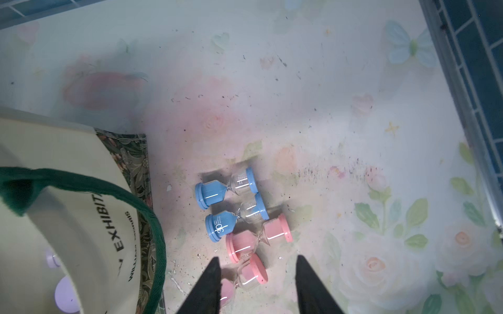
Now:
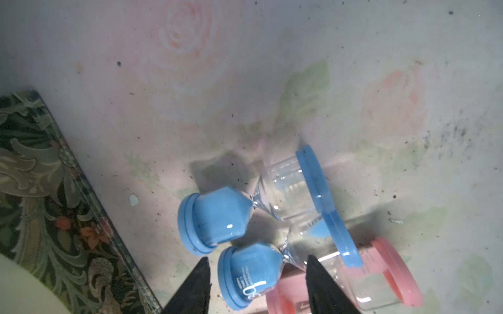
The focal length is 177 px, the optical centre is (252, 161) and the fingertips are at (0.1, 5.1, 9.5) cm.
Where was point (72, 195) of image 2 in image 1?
[138, 181]
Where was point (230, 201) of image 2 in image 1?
[217, 185]
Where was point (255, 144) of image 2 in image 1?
[232, 167]
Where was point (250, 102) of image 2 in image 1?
[232, 150]
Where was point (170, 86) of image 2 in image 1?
[202, 140]
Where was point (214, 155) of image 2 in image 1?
[213, 170]
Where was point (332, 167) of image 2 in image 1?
[263, 181]
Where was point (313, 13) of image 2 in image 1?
[257, 125]
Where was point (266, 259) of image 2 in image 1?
[229, 216]
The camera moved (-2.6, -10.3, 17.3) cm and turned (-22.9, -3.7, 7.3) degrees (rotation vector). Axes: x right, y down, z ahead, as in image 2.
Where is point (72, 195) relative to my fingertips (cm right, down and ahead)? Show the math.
In image 1: (138, 181)
Lens distortion: small
With the camera's turn undone = (138, 181) rotated by (22.9, 3.7, -7.3) degrees = (150, 123)
Shift in x = 150 - 72 = 78 px
Pixels from centre = 150 - 252 = -102 px
Depth = (focal length · move right - pixels from centre · move ahead) / shift = (177 · (-2.6) - (-102) · 17.3) / 78 = (-460.2 - (-1764.6)) / 78 = 1304.4 / 78 = 16.7 cm
Right of the camera ≈ -17.1 cm
Down from the camera ≈ 3.0 cm
Offset = (right, down, depth) - fingertips = (-17.1, 3.0, 16.7) - (0.1, 5.1, 9.5) = (-17.2, -2.1, 7.2) cm
Between the fingers? no
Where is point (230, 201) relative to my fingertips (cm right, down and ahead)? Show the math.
In image 1: (217, 185)
Lens distortion: small
With the camera's turn undone = (217, 185) rotated by (22.9, 3.7, -7.3) degrees = (227, 117)
Shift in y = 117 - 201 = -84 px
Pixels from centre = 117 - 161 = -44 px
Depth = (focal length · move down - pixels from centre · move ahead) / shift = (177 · (-10.3) - (-44) · 17.3) / (-84) = (-1823.1 - (-761.2)) / (-84) = -1061.9 / (-84) = 12.6 cm
Right of the camera ≈ -1.6 cm
Down from the camera ≈ 2.7 cm
Offset = (right, down, depth) - fingertips = (-1.6, 2.7, 12.6) - (0.1, 5.1, 9.5) = (-1.7, -2.4, 3.1) cm
Between the fingers? no
